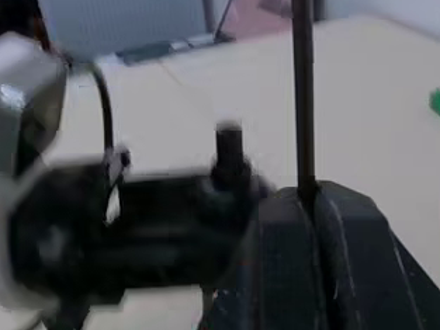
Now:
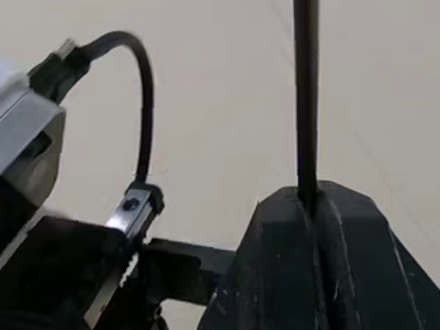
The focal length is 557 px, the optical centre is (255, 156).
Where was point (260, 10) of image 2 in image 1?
[187, 102]
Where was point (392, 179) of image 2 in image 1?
hidden
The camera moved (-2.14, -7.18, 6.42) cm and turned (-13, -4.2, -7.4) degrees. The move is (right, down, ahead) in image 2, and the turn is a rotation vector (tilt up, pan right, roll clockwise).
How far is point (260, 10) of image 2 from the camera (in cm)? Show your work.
Same point in image 1: (187, 102)
Lens distortion: small
Corrected for the turn = (187, 102) rotated by (13, 4.2, 7.4) degrees = (242, -36)
Shift in y = -36 − 10 = -46 px
Pixels from centre = -36 − 156 = -192 px
Depth = (focal length × move down − pixels from centre × move ahead) / shift = (557 × (-7.18) − (-192) × 6.42) / (-46) = (-3999.26 − (-1232.64)) / (-46) = -2766.62 / (-46) = 60.1 cm
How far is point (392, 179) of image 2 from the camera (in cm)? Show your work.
Same point in image 1: hidden, so can't triangulate
Estimated depth ≈ 39.6 cm
